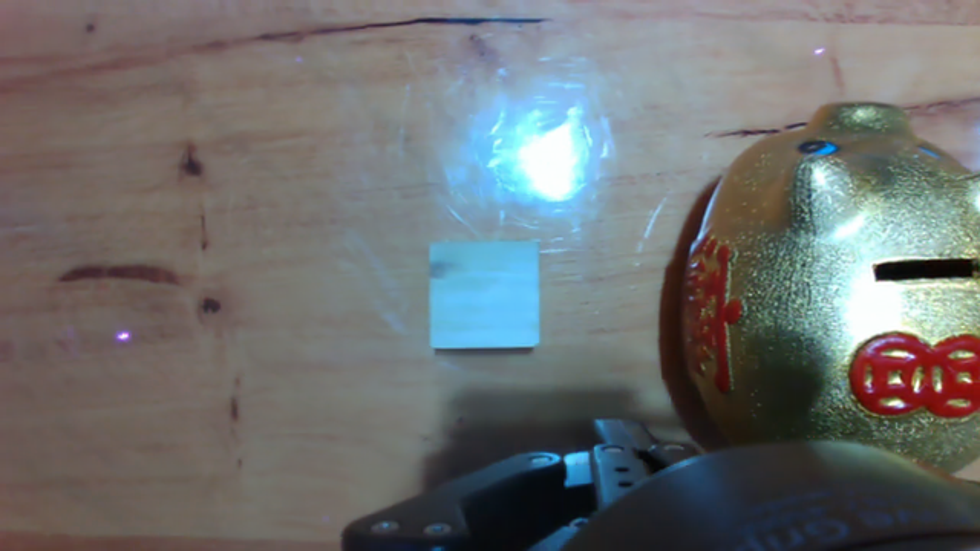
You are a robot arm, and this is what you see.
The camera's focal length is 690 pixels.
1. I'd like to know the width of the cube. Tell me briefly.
5.0 cm
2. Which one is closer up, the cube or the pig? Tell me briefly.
That's the pig.
